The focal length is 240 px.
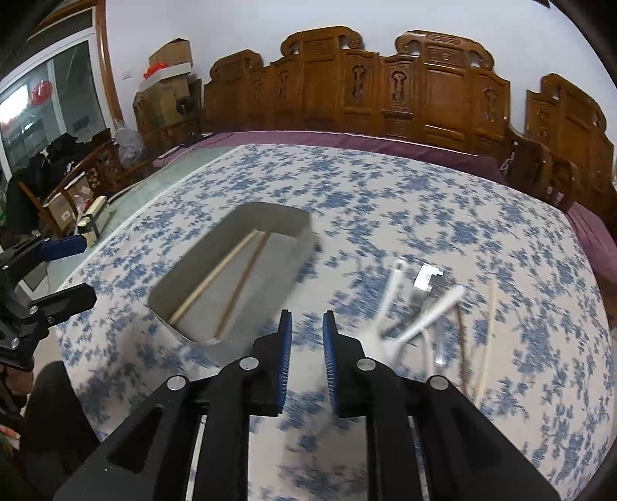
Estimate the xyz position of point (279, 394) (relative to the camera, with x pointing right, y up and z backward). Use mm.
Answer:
(-9, -44, -70)

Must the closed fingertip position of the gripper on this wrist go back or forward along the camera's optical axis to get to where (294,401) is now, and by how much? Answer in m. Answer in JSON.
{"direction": "forward", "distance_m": 0.058}

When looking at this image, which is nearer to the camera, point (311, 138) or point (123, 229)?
point (123, 229)

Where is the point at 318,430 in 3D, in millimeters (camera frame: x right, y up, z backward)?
(9, -146, -165)

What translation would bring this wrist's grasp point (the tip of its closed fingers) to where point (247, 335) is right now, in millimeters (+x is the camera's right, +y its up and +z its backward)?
(-59, -36, -88)

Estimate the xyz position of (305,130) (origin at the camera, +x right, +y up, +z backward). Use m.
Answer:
(-0.009, 0.776, -1.274)

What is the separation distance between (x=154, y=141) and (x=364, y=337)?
6.460ft

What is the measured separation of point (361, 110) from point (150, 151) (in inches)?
60.85

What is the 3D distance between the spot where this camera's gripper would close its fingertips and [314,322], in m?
0.122

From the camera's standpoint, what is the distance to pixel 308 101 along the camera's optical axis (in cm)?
117.9

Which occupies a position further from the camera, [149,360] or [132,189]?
[132,189]

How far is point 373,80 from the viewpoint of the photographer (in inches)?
37.43

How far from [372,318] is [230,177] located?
0.497m

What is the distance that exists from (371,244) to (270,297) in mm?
165

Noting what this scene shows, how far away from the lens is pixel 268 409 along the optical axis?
65 millimetres

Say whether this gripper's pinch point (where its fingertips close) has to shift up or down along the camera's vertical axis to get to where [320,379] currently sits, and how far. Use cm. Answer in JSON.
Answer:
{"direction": "down", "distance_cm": 7.4}

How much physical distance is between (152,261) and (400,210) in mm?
439

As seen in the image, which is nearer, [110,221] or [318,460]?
[318,460]

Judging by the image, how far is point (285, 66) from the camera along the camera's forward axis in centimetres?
111.8

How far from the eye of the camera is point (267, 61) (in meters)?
1.155

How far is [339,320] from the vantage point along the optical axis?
0.806ft

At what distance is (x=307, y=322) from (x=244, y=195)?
330 millimetres

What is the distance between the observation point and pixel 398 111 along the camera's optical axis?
977 mm

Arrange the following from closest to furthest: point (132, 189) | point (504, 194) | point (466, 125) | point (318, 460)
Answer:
1. point (318, 460)
2. point (504, 194)
3. point (132, 189)
4. point (466, 125)

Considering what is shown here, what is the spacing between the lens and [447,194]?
412 mm

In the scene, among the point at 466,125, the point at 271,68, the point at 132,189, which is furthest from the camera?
the point at 271,68

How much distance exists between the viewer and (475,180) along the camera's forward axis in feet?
1.498
